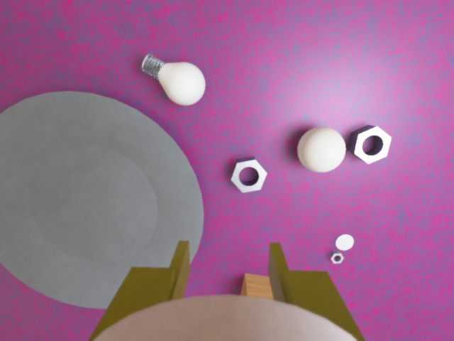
**Question:** How far in the gripper's pointing direction does the plate at 90,195 lie beyond the fingertips?
**Answer:** 0.162m

**Question:** Left or right of the gripper: the ball at 321,149?
**Answer:** right

**Question:** Does the direction the gripper faces take it within 0.015m of the nut at 252,182?
**Answer:** no

**Question:** left/right distance from the fingertips to the spot at 86,278
**Answer:** 0.169m to the left

**Question:** how much left or right till im lined up with the nut at 336,259
**Answer:** 0.125m to the right

**Question:** left/right + up/down from the gripper's centerline to the bulb at 176,79
**Answer:** 0.046m to the left, 0.083m up

